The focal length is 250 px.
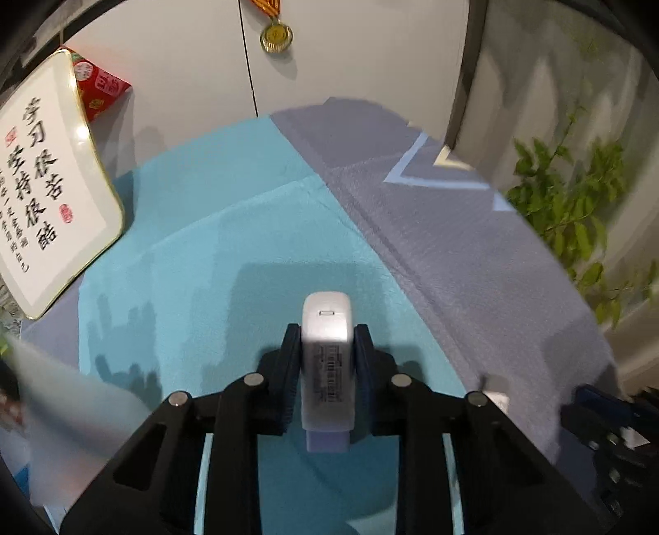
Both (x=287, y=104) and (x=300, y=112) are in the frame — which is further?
(x=287, y=104)

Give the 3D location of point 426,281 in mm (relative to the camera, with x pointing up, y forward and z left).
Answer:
(-8, 151, -60)

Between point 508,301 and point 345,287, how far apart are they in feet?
0.37

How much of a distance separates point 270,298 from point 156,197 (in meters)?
0.18

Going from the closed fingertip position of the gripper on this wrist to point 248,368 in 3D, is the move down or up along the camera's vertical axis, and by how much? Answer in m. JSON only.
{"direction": "down", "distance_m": 0.019}

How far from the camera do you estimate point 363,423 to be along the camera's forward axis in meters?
0.11

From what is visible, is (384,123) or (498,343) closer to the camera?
(498,343)

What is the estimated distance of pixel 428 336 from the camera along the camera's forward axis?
131 millimetres

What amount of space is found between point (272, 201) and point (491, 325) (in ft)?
0.60

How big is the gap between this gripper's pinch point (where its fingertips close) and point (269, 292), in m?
0.05

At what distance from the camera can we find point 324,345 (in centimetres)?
10.7

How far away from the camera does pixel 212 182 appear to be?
8.36 inches

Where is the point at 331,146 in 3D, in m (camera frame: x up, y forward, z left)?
(0.125, 0.238, -0.001)

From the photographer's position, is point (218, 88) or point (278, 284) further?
point (218, 88)

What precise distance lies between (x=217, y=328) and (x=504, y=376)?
0.567 ft

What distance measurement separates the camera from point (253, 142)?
9.92 inches

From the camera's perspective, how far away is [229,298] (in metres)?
0.15

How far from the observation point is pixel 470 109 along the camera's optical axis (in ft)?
1.86

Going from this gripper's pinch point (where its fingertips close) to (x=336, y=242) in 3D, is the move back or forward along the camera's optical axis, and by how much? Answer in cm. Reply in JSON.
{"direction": "forward", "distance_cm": 3.8}

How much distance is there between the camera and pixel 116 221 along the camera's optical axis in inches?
6.72

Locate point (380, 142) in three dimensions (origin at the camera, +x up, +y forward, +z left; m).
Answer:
(0.135, 0.242, -0.053)

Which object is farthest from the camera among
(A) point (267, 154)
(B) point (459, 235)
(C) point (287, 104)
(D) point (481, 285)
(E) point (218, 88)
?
(C) point (287, 104)

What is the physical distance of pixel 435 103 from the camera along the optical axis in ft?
1.77

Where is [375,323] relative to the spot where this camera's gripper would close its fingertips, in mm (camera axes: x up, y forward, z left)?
(4, 6, -25)

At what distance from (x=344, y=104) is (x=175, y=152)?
24.7 centimetres

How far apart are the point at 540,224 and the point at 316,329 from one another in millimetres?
457

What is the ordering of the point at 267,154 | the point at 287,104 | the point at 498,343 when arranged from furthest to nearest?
1. the point at 287,104
2. the point at 267,154
3. the point at 498,343
